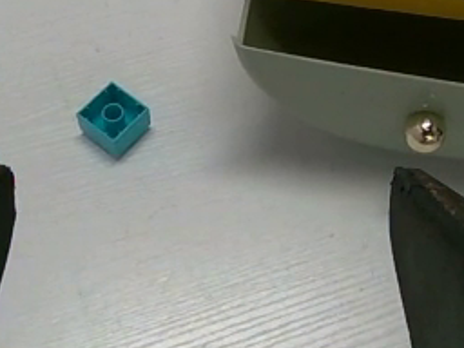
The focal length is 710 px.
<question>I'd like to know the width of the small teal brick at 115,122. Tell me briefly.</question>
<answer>3.8 centimetres</answer>
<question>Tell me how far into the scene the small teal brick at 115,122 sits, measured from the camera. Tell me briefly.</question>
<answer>Its depth is about 42.9 centimetres.</answer>
